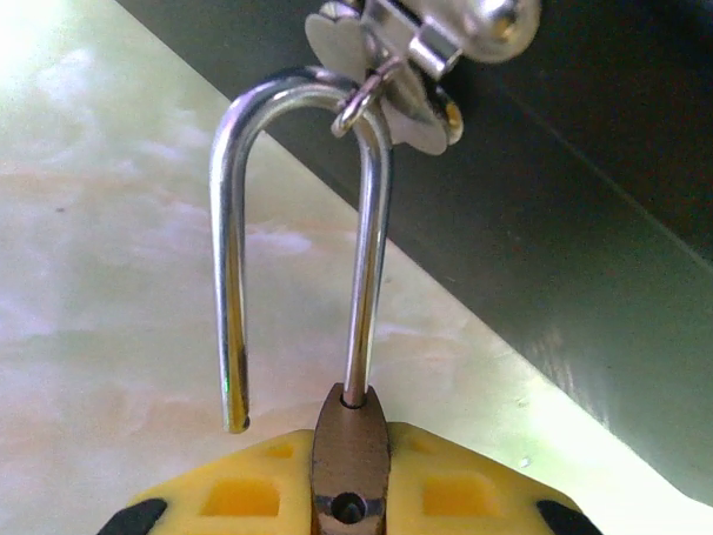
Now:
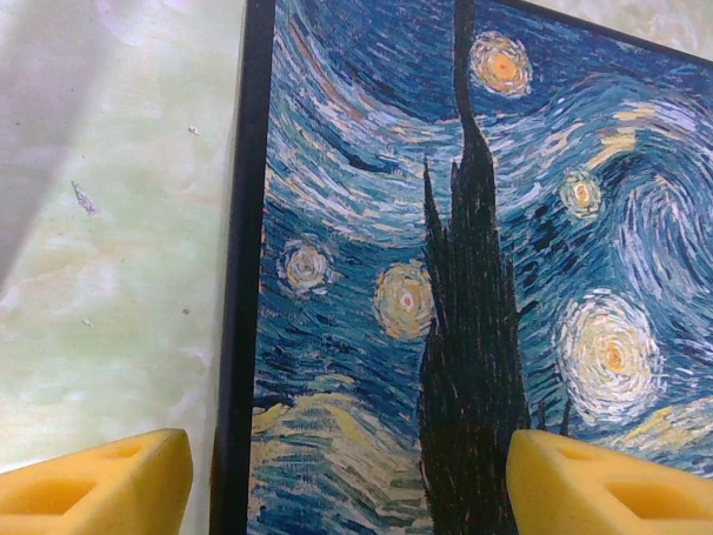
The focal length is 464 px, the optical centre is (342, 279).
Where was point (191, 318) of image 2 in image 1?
out of view
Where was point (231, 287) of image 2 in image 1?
out of view
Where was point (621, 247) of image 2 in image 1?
out of view
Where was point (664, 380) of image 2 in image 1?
out of view
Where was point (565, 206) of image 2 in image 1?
out of view
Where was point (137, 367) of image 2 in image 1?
out of view
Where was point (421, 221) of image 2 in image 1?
out of view
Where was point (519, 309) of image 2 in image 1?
out of view
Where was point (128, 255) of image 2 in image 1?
out of view
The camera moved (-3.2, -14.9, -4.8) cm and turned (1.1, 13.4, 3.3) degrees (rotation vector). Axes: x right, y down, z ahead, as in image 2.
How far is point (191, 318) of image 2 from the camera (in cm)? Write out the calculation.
Match in image 1: out of view, so can't triangulate
Depth by eye ≈ 15.9 cm
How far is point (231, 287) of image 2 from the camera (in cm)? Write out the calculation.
Match in image 1: out of view, so can't triangulate
Depth by eye ≈ 8.2 cm
